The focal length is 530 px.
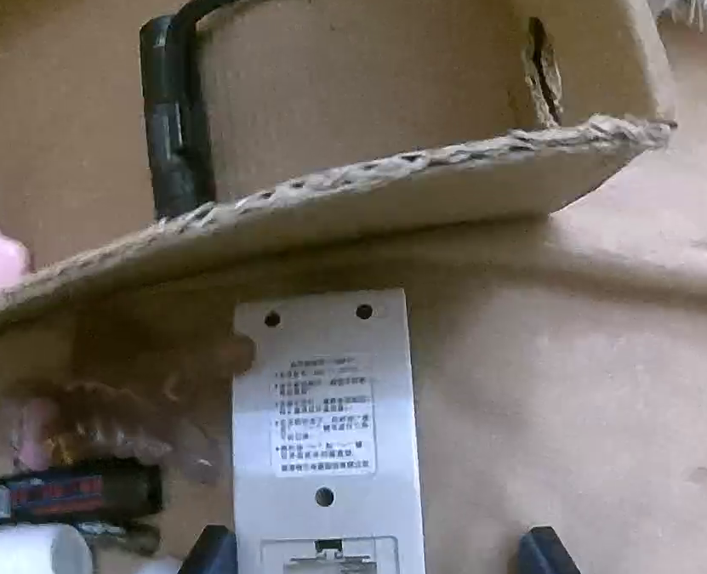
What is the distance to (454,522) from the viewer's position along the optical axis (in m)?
0.117

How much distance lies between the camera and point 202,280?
0.154 metres

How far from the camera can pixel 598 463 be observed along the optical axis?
0.367ft

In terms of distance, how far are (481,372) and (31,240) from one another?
0.580 feet

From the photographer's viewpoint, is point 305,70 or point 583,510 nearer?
point 583,510

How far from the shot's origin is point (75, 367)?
16.2 centimetres

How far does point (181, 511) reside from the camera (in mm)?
137

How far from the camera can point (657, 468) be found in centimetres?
10.7

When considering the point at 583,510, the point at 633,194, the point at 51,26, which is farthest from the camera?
the point at 51,26

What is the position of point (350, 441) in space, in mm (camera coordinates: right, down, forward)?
(-1, 36, 118)

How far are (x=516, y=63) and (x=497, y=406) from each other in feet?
0.323

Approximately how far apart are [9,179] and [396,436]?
195 millimetres

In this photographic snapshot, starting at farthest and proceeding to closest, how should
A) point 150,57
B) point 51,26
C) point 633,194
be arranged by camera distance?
1. point 51,26
2. point 150,57
3. point 633,194

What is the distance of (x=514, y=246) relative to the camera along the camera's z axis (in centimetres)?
13.2

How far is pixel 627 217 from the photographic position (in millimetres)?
128

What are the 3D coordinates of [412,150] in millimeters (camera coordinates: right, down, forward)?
(16, -40, 146)

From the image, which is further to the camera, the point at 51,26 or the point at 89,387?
the point at 51,26

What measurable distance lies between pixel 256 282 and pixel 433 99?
0.074m

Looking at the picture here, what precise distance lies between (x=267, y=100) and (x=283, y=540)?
5.07 inches

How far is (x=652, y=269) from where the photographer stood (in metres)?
0.121

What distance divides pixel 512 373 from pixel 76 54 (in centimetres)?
20.5

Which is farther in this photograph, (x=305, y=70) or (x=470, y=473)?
(x=305, y=70)

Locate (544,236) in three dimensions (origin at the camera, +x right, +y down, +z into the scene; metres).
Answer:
(0.049, -0.015, 0.130)
